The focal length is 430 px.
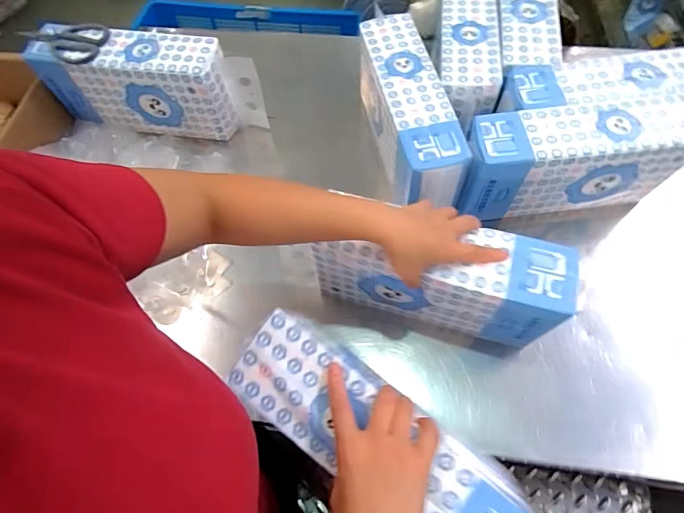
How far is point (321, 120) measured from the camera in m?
1.045

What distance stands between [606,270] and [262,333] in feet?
1.833

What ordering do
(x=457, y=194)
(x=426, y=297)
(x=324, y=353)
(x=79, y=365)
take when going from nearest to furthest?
(x=79, y=365), (x=324, y=353), (x=426, y=297), (x=457, y=194)

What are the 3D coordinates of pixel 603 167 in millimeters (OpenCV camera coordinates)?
(369, -126, 601)

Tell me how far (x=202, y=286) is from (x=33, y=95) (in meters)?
0.479

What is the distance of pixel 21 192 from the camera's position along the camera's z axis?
0.242 m

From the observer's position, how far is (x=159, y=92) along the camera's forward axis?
0.726 m

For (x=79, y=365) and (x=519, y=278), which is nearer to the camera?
(x=79, y=365)

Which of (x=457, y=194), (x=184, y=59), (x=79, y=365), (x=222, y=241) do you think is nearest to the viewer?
(x=79, y=365)

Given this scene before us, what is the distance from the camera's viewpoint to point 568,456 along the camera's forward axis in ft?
1.802

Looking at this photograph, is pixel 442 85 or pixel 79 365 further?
pixel 442 85

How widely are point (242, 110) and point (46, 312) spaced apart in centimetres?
63.0

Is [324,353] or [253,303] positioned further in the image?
[253,303]

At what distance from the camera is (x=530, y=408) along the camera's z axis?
583mm

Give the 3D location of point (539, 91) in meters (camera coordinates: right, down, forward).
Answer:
(0.292, -0.243, 0.630)

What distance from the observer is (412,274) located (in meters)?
0.482

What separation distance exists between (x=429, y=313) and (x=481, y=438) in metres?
0.176

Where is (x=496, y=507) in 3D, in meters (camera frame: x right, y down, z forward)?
(0.133, 0.215, 0.371)

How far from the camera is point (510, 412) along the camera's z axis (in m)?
0.583

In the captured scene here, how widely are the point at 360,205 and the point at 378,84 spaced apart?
0.993 ft

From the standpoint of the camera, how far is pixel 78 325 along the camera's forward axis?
24.7 cm

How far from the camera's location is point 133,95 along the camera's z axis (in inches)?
29.30

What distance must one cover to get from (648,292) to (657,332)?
0.063 meters
